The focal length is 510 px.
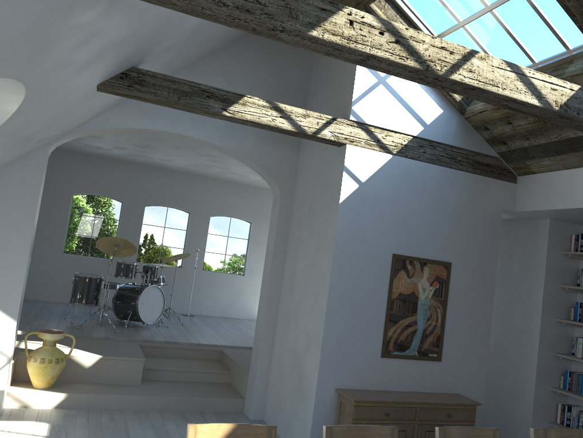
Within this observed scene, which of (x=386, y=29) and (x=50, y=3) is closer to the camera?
(x=50, y=3)

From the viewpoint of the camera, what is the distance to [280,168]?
6196 mm

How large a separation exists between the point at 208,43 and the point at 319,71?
1.43 metres

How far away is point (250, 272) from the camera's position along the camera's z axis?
11380 millimetres

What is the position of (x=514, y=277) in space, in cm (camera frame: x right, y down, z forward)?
(278, 73, 641)

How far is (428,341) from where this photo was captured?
5.38 m

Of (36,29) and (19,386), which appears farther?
(19,386)

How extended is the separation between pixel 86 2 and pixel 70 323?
6.18 meters

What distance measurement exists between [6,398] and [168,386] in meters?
1.77

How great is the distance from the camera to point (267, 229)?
11555 millimetres

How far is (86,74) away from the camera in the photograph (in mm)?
3822

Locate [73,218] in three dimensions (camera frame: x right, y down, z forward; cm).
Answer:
(-432, -1, 1019)

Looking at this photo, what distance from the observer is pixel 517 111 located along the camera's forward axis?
3580 millimetres

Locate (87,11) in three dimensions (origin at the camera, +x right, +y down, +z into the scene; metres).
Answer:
(-1.10, -1.12, 2.77)

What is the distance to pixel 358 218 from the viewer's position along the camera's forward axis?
5.12 meters

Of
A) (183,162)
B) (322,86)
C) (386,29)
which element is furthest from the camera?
(183,162)

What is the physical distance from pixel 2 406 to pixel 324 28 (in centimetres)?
475

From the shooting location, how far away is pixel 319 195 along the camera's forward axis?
552 cm

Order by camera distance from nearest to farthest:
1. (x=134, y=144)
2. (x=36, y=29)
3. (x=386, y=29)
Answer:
(x=36, y=29) < (x=386, y=29) < (x=134, y=144)

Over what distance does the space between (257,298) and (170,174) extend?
3281 millimetres

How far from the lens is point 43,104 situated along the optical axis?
390cm

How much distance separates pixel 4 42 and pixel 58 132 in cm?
273

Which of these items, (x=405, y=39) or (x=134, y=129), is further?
(x=134, y=129)
